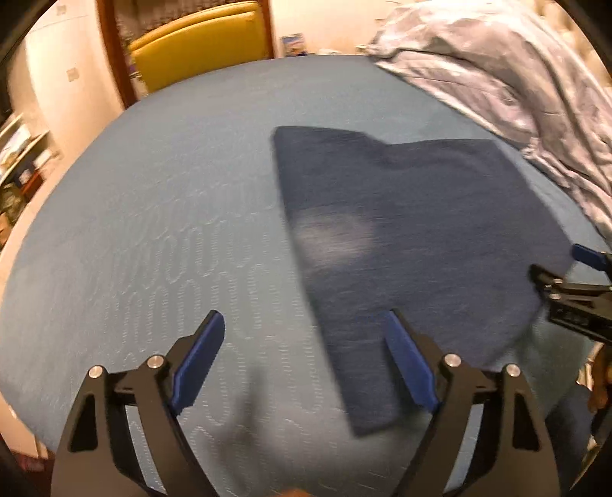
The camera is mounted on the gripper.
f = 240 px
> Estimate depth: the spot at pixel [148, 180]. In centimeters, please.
27.1
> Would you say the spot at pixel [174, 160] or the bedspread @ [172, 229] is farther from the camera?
spot at pixel [174, 160]
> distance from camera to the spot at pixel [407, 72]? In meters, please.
0.604
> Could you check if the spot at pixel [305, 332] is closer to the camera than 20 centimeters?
yes
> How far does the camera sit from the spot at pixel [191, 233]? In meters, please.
0.204
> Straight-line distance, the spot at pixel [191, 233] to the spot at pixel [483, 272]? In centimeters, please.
25.3
